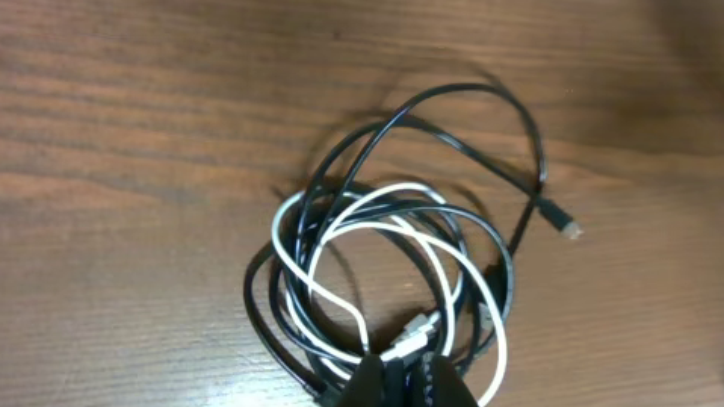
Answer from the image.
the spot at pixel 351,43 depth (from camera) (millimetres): 283
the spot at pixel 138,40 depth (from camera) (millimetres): 262
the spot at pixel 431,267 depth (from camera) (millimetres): 288
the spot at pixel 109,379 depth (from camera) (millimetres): 254
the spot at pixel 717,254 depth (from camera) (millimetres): 331
